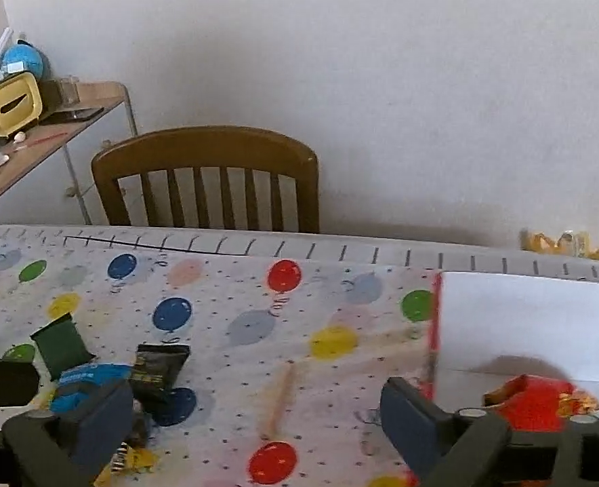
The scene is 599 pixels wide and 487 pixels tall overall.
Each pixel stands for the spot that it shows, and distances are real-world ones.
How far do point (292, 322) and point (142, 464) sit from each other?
20.5cm

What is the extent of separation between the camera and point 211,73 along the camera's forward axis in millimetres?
1189

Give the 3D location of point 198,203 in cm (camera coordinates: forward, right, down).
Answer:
(99.2, -19.9, -8.0)

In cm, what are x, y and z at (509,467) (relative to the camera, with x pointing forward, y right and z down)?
(7.9, 3.8, 3.9)

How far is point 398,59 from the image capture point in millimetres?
1086

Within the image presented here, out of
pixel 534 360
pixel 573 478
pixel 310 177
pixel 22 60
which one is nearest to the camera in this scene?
pixel 573 478

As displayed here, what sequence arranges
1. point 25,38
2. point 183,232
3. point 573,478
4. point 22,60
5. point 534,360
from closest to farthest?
point 573,478, point 534,360, point 183,232, point 22,60, point 25,38

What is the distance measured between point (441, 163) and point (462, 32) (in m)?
0.33

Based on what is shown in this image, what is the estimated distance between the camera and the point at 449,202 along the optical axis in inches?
49.49

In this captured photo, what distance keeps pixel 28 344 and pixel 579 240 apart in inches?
50.29

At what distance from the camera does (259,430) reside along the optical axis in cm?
39.6

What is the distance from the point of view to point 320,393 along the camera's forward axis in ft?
1.39

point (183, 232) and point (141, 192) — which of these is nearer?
point (183, 232)

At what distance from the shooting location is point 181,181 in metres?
0.99

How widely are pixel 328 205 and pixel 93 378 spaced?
0.99 meters

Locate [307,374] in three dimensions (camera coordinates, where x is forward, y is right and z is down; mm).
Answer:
(444, 8, 117)

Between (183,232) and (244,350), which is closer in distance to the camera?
(244,350)

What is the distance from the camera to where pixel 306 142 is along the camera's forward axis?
4.089ft

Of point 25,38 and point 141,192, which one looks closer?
point 141,192

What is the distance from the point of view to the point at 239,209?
1.00 m

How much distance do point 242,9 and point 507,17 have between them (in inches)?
23.70

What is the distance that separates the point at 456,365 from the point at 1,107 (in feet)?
3.56

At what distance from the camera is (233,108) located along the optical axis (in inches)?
48.43
